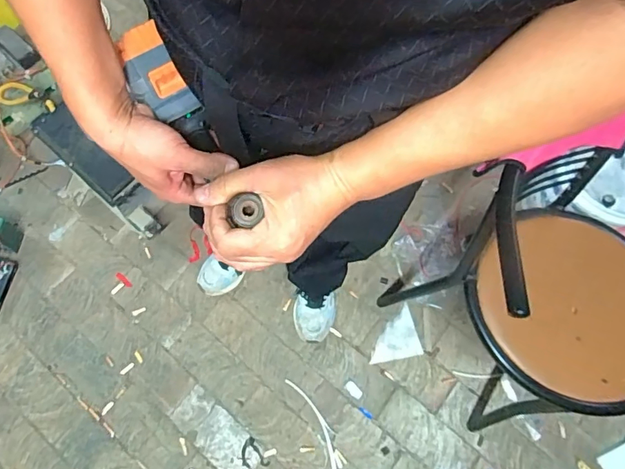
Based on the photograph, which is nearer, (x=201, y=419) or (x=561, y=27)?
(x=561, y=27)

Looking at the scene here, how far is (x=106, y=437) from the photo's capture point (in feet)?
3.753

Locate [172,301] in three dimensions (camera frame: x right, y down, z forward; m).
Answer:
(-0.389, 0.182, 1.255)

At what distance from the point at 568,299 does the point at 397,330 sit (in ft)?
1.462

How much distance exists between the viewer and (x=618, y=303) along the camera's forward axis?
0.963 metres

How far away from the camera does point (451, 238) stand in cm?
141.4

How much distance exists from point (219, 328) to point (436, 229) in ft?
2.225

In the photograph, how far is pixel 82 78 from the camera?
1.213ft

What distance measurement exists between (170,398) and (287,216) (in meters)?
0.976

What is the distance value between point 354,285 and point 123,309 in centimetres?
63.6

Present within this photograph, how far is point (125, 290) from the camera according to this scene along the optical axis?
125.2 cm

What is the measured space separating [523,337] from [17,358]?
117.9 centimetres

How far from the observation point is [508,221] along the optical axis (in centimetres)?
67.2

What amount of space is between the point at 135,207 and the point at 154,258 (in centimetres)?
16.8

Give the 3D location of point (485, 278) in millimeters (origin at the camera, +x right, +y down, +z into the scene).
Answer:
(327, 80, 978)

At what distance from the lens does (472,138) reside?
35.2 cm

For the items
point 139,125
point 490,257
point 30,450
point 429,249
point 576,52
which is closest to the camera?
point 576,52

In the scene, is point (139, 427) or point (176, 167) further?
point (139, 427)

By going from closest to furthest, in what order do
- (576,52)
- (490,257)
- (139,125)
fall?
1. (576,52)
2. (139,125)
3. (490,257)

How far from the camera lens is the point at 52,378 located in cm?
115.6

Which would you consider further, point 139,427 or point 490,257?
point 139,427

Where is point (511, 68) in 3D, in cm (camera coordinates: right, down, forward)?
(13.2, -11.4, 32.7)

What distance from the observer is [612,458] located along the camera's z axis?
127.2 cm
